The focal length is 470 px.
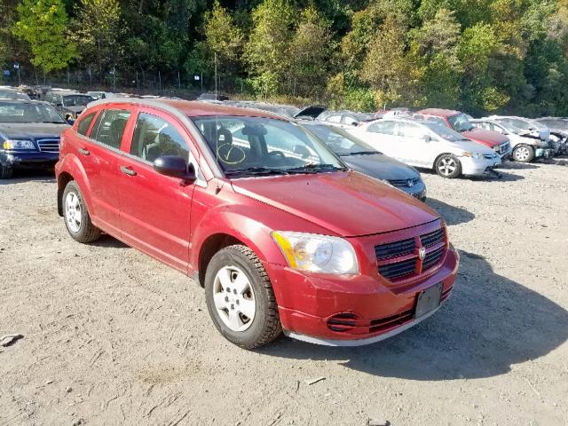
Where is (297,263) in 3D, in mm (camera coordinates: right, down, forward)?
(89, 324, 3047)

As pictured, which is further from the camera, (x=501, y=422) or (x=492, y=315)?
(x=492, y=315)

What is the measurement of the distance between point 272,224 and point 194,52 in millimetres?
46090

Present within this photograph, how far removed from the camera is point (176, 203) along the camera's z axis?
390 centimetres

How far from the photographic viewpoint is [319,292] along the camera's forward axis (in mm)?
2977

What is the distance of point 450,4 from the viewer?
49906mm

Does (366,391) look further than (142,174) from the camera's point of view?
No

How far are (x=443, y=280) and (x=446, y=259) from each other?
30 cm

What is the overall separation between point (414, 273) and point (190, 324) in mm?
1834

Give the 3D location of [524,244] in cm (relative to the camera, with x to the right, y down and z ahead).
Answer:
(347, 45, 679)

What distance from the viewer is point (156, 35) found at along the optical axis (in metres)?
45.5

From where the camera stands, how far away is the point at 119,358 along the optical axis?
10.9 feet

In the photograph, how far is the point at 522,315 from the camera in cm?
439

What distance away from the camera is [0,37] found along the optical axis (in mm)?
38156

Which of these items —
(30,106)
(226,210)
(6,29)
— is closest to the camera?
(226,210)

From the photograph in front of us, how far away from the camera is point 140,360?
10.9 ft

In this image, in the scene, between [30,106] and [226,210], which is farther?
[30,106]

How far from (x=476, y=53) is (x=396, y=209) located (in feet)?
162

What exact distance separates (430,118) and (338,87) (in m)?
29.1

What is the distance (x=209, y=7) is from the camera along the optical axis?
50.7 metres

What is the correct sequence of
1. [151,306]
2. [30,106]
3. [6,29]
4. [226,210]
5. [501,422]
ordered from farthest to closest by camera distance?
[6,29] > [30,106] > [151,306] > [226,210] > [501,422]

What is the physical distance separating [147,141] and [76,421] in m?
2.48

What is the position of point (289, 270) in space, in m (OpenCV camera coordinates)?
(0.04, 0.37, 3.04)
